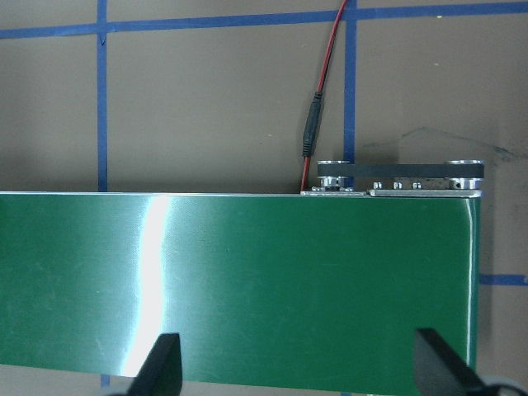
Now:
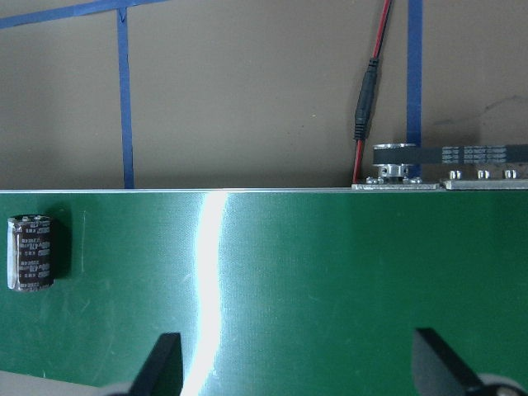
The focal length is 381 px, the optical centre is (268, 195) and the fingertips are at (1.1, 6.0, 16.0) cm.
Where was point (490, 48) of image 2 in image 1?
[406, 89]
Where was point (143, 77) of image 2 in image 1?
[119, 95]
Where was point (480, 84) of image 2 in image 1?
[398, 117]
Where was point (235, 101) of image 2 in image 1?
[203, 120]
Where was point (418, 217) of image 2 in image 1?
[350, 217]
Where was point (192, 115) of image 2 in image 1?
[164, 130]
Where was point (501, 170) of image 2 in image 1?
[411, 182]
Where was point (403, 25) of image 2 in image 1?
[341, 68]
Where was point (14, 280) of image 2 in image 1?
out of view
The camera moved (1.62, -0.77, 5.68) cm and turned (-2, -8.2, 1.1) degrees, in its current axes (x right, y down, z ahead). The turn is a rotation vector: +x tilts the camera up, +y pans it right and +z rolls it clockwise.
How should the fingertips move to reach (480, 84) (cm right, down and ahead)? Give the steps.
In image 1: (398, 117)
Lens distortion: small
Corrected for the turn = (398, 117) rotated by (2, 8.2, -1.1) degrees = (462, 94)
Parallax in x = 462 − 480 = -18 px
Pixels from centre = 462 − 268 = 194 px
Depth = (focal length × move right − pixels from centre × move ahead) / parallax = (381 × 1.62 − 194 × 5.68) / (-18) = (617.22 − 1101.92) / (-18) = -484.7 / (-18) = 26.9 cm
Right of the camera = (x − centre x) × depth / focal length = (480 − 268) × 26.9 / 381 = 15.0 cm
Down from the camera = (y − centre y) × depth / focal length = (84 − 195) × 26.9 / 381 = -7.8 cm
Offset = (right, down, depth) − fingertips = (15.0, -7.8, 26.9) − (1.1, 6.0, 16.0) = (13.9, -13.8, 10.9) cm
Between the fingers? no
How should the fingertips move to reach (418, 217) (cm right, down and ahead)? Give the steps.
In image 1: (350, 217)
Lens distortion: small
Corrected for the turn = (350, 217) rotated by (2, 8.2, -1.1) degrees = (409, 202)
Parallax in y = 202 − 217 = -15 px
Pixels from centre = 202 − 195 = 7 px
Depth = (focal length × move down − pixels from centre × move ahead) / parallax = (381 × (-0.77) − 7 × 5.68) / (-15) = (-293.37 − 39.76) / (-15) = -333.13 / (-15) = 22.2 cm
Right of the camera = (x − centre x) × depth / focal length = (418 − 268) × 22.2 / 381 = 8.7 cm
Down from the camera = (y − centre y) × depth / focal length = (217 − 195) × 22.2 / 381 = 1.3 cm
Offset = (right, down, depth) − fingertips = (8.7, 1.3, 22.2) − (1.1, 6.0, 16.0) = (7.6, -4.7, 6.2) cm
Between the fingers? no
